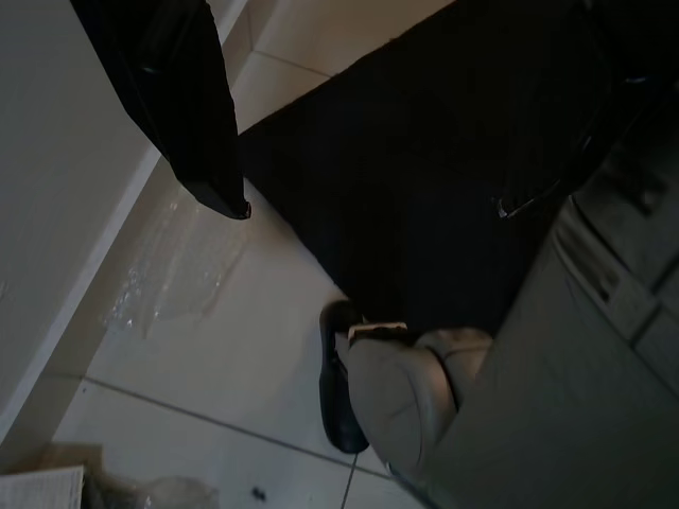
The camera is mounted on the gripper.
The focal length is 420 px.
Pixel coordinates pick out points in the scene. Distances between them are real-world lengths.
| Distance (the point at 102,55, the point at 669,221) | 4.5 inches |
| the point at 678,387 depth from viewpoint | 3.9 inches |
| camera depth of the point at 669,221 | 3.5 inches |
